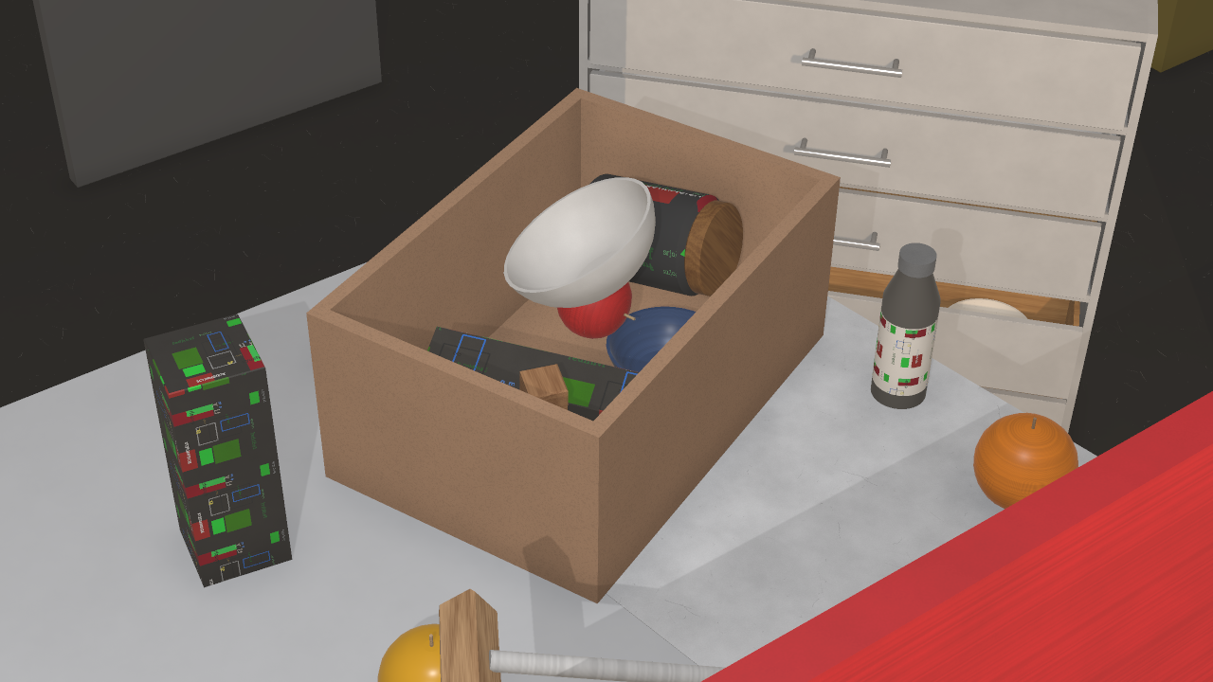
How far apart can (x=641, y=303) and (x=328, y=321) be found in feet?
1.236

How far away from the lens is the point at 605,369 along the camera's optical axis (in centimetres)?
145.9

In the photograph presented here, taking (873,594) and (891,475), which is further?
(891,475)

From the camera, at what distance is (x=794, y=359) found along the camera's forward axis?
1.614 meters

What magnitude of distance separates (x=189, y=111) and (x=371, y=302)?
206.2 centimetres

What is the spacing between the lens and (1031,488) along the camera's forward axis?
144.3 cm

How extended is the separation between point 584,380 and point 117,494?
15.31 inches

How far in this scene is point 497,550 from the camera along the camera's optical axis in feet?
4.729

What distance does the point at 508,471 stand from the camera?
4.521 feet

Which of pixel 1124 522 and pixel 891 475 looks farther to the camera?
pixel 891 475

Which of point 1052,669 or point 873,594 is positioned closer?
point 873,594

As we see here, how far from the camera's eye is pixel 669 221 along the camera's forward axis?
5.120 ft

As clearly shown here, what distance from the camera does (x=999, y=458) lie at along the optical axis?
1.450 meters

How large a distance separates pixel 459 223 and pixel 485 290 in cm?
9.8

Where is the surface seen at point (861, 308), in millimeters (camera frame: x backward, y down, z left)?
(-2671, -47, -366)

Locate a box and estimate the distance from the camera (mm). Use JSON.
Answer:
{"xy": [220, 447], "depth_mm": 1343}

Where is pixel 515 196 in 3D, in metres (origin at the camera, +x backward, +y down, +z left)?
(-1.602, -0.124, 0.078)

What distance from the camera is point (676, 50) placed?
2536mm
